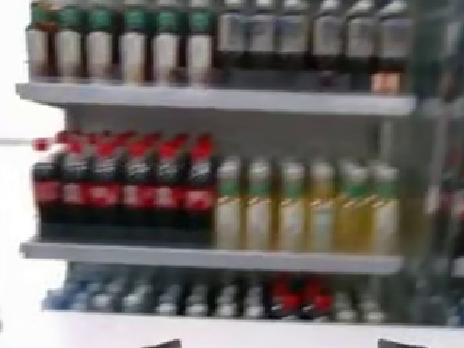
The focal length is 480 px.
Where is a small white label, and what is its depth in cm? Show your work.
Location: (99, 47)
Edges: (99, 31), (99, 79)
Size in the image = 79 - 31 = 48 px
Physical size ≈ 10.2 cm
Depth = focal length · physical size / size in the image = 480 · 10.2 / 48 = 102.0 cm
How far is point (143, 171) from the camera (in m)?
1.093
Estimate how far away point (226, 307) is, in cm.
117.0
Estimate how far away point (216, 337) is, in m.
0.550
